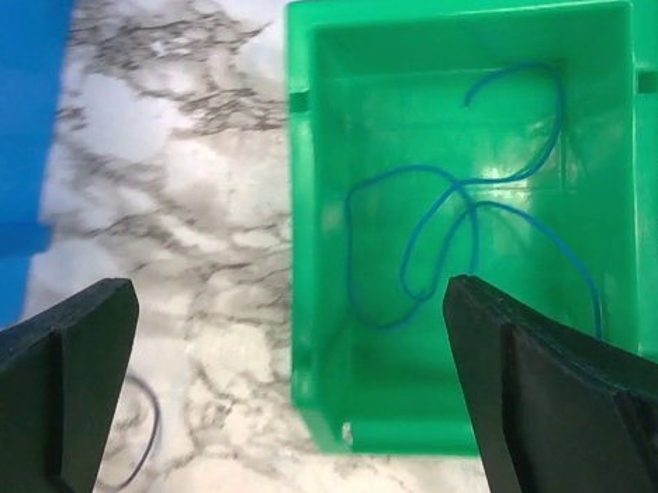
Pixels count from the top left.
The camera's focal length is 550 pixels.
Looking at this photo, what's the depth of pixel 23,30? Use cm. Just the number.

24.3

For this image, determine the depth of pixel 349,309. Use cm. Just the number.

26.2

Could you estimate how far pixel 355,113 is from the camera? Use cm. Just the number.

26.0

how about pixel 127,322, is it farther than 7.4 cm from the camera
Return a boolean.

True

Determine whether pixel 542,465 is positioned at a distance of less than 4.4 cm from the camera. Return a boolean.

False

